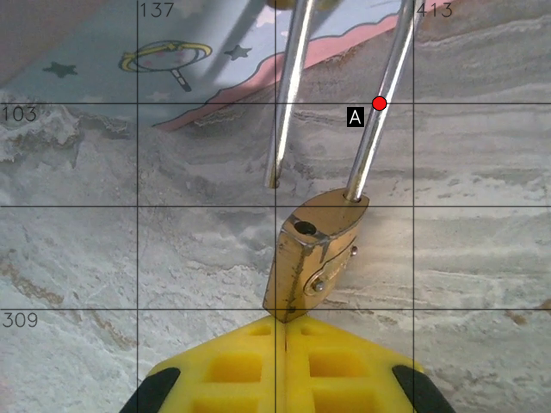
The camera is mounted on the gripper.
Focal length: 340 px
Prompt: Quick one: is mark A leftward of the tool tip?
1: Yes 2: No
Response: 2

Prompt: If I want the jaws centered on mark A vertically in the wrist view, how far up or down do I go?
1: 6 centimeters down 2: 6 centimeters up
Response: 2

